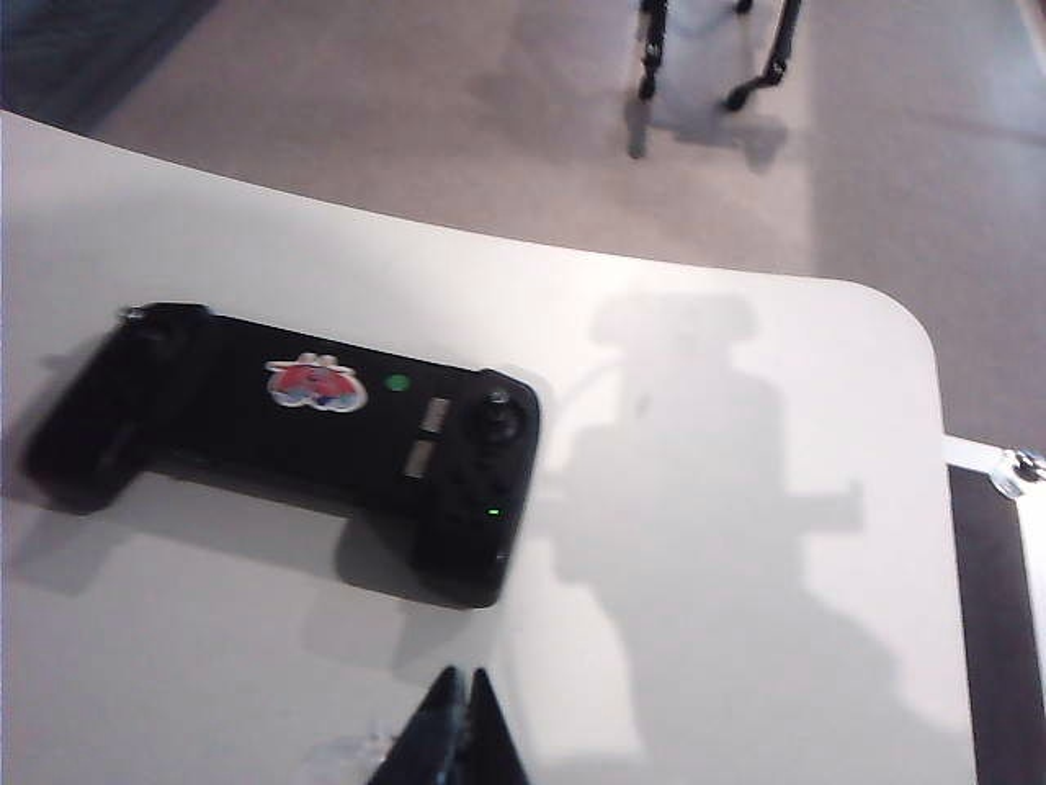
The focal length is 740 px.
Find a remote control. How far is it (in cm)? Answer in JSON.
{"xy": [430, 442], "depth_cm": 34.3}
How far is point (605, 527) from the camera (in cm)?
35.4
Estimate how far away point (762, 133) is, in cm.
174.6
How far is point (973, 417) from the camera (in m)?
1.284
